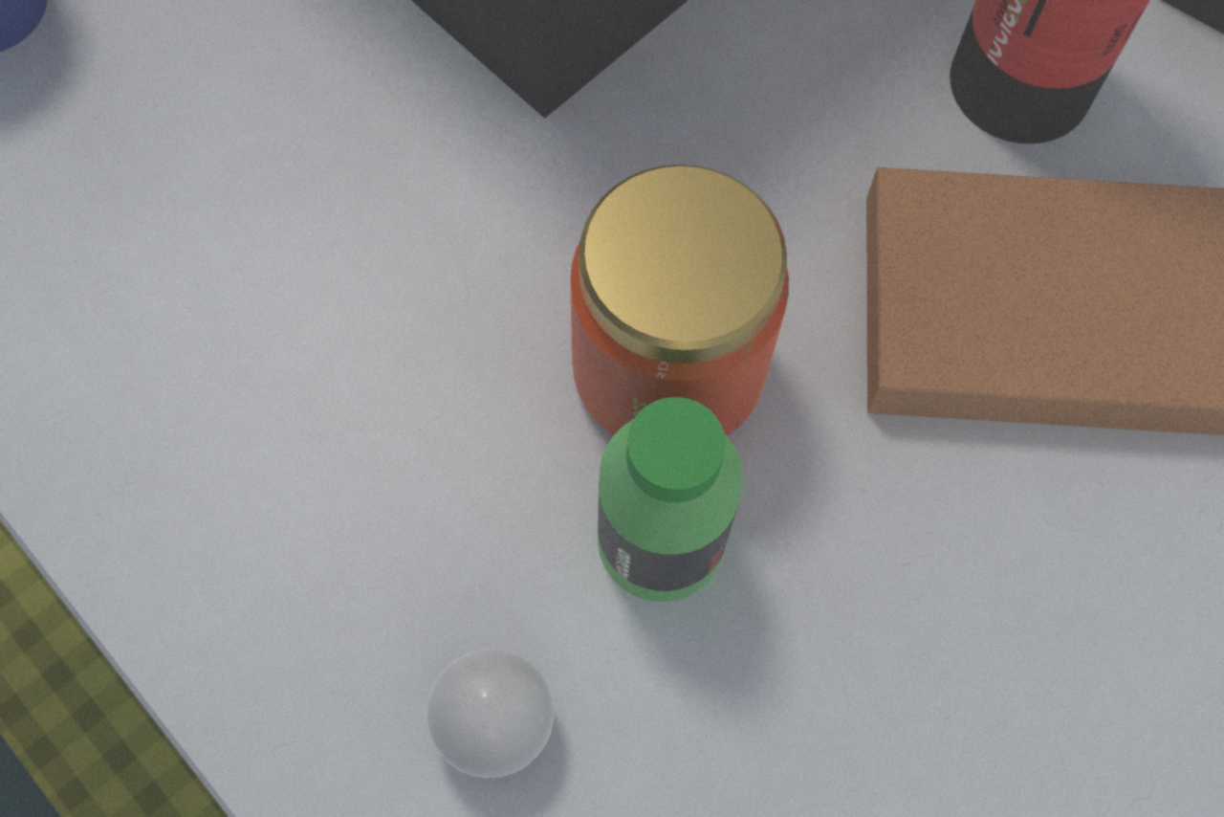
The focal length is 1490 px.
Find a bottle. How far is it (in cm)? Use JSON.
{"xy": [667, 500], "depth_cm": 45.9}
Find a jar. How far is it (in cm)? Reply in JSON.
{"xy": [676, 296], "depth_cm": 47.9}
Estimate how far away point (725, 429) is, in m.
0.55
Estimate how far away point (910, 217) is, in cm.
57.0
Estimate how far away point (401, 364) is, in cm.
57.2
